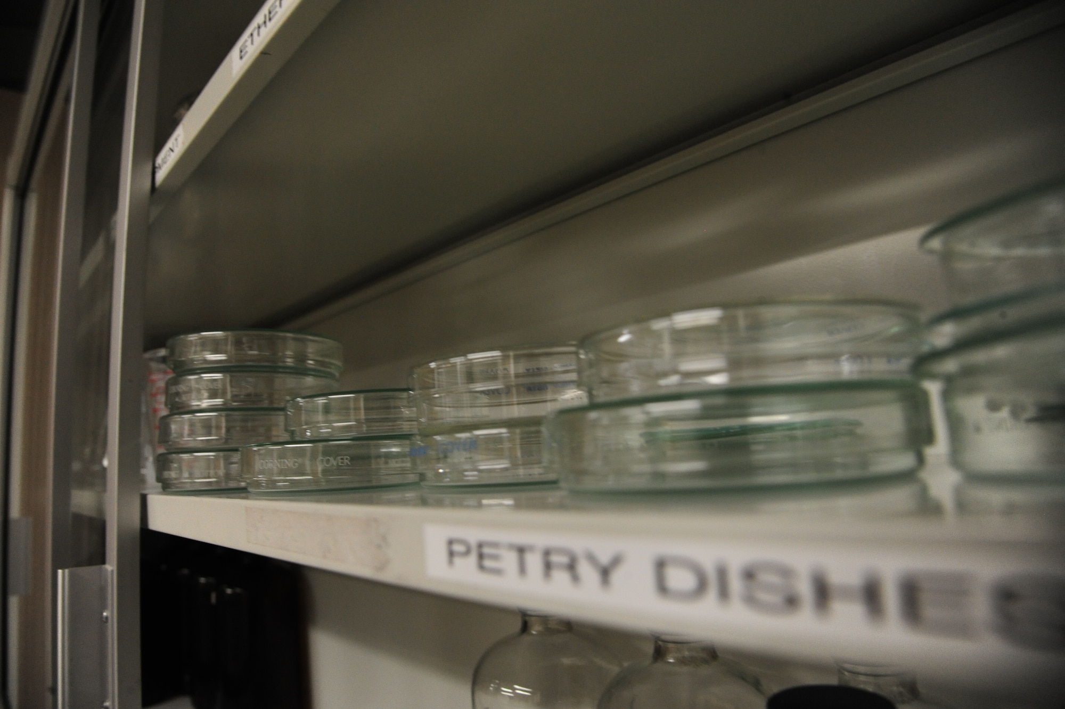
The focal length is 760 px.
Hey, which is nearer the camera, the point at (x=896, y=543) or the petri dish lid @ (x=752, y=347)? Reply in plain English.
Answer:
That would be the point at (x=896, y=543).
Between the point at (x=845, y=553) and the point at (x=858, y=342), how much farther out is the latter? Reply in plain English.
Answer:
Estimated 11.2 cm.
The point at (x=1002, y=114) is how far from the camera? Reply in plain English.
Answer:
40.9 cm, roughly.
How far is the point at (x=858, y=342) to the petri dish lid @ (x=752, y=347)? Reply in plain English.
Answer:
Approximately 4.6 cm.
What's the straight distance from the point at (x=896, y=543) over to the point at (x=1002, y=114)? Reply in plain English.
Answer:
32.3 cm or so.
